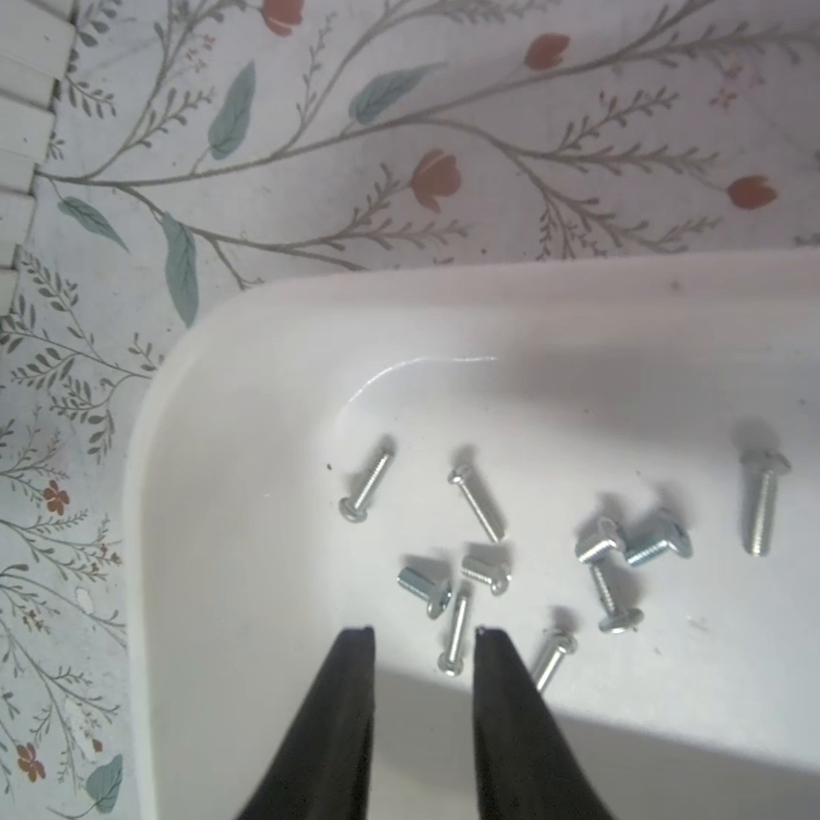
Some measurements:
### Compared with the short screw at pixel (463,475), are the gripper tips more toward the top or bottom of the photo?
bottom

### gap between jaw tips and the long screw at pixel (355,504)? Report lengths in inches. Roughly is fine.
3 in

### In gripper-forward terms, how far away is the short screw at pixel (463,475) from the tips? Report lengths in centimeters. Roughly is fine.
6 cm

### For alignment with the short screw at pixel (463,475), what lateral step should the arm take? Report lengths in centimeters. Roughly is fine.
1 cm right

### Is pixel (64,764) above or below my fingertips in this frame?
below

